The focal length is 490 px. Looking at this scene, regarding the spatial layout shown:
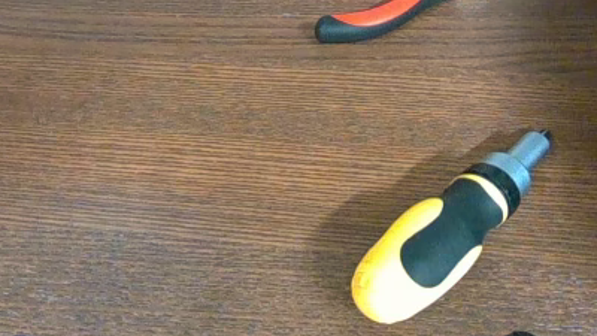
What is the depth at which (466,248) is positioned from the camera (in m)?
0.169

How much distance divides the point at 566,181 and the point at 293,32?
0.148m

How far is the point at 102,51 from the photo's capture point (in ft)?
0.823

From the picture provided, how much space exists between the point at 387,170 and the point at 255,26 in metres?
0.108

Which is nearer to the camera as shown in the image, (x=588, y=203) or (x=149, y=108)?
(x=588, y=203)

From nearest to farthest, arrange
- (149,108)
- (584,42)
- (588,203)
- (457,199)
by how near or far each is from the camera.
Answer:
(457,199) < (588,203) < (149,108) < (584,42)

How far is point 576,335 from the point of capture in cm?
18.2

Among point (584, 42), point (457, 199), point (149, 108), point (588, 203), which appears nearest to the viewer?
point (457, 199)

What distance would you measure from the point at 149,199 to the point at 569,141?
190 mm

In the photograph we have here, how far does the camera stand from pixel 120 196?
208 mm

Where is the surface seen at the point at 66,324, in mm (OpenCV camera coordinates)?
(-90, 61, 180)

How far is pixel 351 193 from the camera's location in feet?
0.690

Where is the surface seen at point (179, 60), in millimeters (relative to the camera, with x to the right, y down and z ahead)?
(-61, -55, 248)

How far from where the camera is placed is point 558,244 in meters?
0.200

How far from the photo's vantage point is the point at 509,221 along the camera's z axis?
20.5 cm

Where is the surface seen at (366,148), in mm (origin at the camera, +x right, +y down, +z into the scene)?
(30, -9, 222)

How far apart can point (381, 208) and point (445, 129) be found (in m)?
0.052

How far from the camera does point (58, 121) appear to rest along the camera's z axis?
0.228 metres

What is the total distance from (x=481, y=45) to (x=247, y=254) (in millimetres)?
162

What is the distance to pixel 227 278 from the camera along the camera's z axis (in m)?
0.190

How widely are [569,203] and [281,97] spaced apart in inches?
5.32

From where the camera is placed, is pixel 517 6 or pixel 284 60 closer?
pixel 284 60

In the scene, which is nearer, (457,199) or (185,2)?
(457,199)
